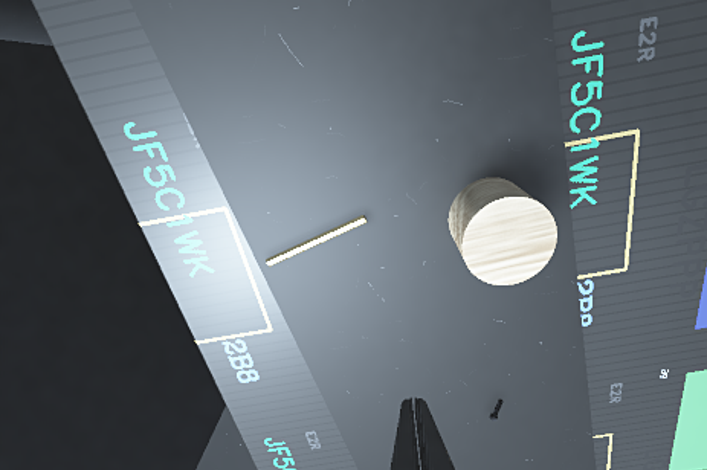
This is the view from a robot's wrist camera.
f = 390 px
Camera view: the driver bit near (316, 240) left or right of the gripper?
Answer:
Left
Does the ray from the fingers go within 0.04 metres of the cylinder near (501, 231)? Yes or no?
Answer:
No
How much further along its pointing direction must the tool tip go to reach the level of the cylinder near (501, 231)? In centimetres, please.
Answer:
10.4 centimetres
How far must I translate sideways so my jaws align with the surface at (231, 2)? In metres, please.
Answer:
Left: 0.085 metres
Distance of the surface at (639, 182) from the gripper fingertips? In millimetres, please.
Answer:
224 millimetres
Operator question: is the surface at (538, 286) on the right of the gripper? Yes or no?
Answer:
Yes
